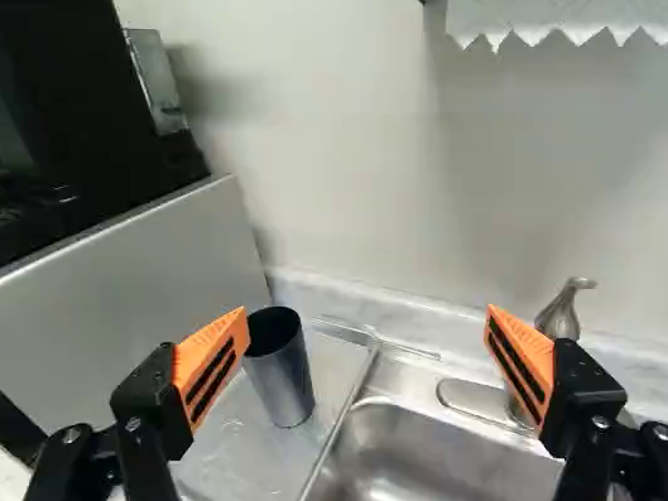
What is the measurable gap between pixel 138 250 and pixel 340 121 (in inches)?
12.37

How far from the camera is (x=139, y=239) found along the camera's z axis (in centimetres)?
38.2

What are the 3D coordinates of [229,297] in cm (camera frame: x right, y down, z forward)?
(-17.3, 7.8, 52.5)

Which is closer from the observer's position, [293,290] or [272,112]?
[272,112]

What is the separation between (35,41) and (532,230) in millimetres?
589

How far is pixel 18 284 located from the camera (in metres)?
0.293

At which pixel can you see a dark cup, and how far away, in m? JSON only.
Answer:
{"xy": [279, 371], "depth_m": 0.390}

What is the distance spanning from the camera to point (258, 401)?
0.502 m

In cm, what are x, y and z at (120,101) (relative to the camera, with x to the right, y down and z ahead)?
(-24.6, -17.3, 36.8)

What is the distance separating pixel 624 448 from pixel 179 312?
1.552ft

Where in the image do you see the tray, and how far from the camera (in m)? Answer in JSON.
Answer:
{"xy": [245, 467], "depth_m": 0.425}

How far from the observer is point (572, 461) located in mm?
86

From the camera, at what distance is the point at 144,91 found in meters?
0.391

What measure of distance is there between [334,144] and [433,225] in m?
0.200

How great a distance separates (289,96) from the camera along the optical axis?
1.515 ft

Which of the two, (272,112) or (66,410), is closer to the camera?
(66,410)

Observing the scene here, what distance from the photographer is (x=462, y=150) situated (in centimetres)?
38.6

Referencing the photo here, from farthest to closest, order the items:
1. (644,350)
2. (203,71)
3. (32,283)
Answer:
(203,71), (644,350), (32,283)

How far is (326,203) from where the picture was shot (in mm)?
532
